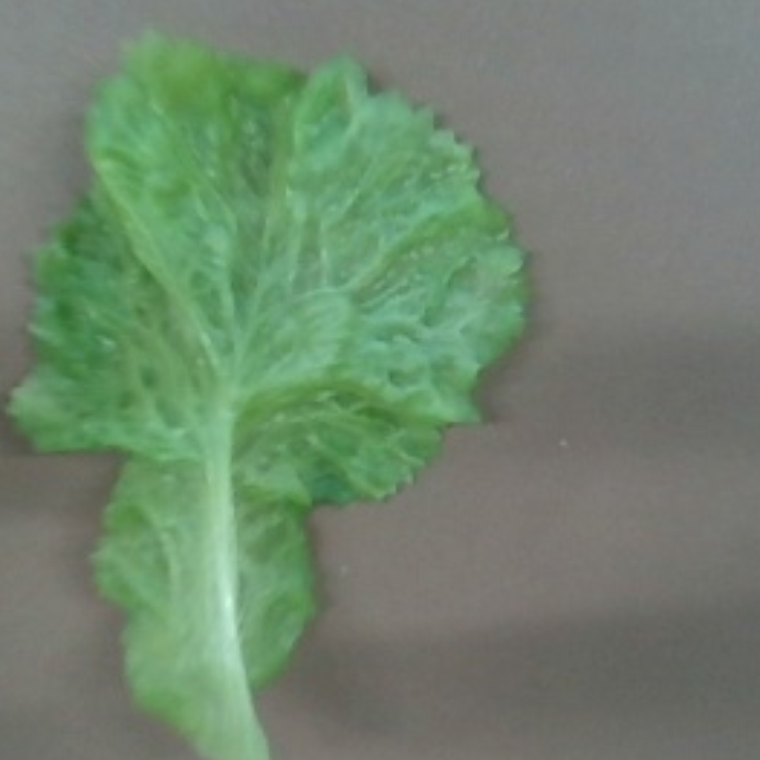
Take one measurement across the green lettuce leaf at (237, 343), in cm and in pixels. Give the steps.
Actual span ~ 13.5 cm
Edge pixels: (101, 585), (378, 94)
Apparent span = sqrt((378 - 101)**2 + (585 - 94)**2) = 564 px
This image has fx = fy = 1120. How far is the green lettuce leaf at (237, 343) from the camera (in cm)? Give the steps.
Distance = focal length * actual span / apparent span = 1120 * 13.5 / 564 = 26.8 cm
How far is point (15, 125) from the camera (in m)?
0.268
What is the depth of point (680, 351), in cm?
28.1
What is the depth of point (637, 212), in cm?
27.2
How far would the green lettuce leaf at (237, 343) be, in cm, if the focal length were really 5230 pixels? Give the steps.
Distance = focal length * actual span / apparent span = 5230 * 13.5 / 564 = 125.2 cm
